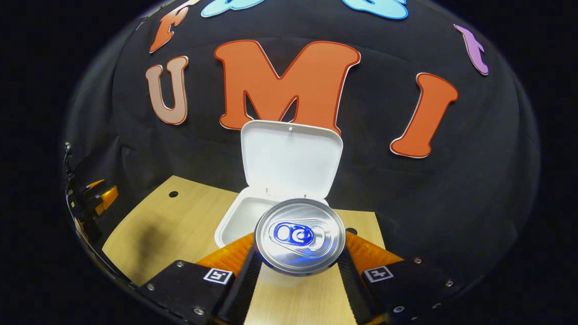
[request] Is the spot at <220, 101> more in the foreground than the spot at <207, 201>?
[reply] Yes
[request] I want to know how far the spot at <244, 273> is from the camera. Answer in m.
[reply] 0.071 metres
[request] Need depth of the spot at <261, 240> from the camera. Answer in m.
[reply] 0.091 metres
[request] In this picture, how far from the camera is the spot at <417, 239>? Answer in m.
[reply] 0.508 metres
